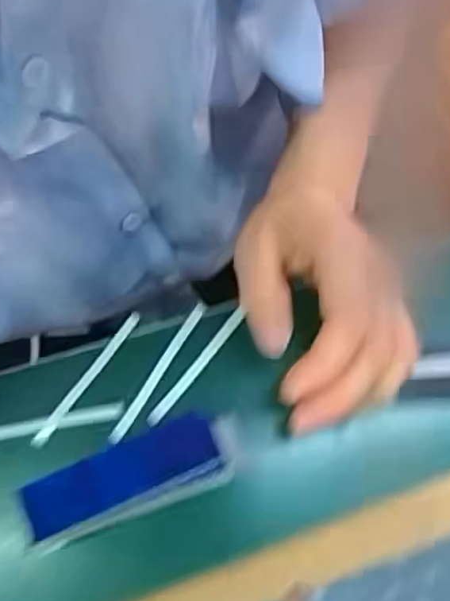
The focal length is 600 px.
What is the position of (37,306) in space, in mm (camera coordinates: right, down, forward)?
(-94, 2, 301)

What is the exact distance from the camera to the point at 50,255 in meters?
0.291

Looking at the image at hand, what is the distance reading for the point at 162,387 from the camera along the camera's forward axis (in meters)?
0.304

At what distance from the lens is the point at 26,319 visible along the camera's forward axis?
300mm

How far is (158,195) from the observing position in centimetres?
32.5

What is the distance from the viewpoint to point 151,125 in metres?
0.276

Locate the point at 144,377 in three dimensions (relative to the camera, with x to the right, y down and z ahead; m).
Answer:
(-0.041, 0.038, 0.307)

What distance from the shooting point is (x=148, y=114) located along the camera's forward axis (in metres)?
0.269

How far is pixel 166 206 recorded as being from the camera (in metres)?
0.335

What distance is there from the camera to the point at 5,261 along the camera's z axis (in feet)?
0.884

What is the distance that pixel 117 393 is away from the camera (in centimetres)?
30.9

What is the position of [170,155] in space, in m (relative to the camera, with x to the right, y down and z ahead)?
(-0.027, -0.073, 0.295)
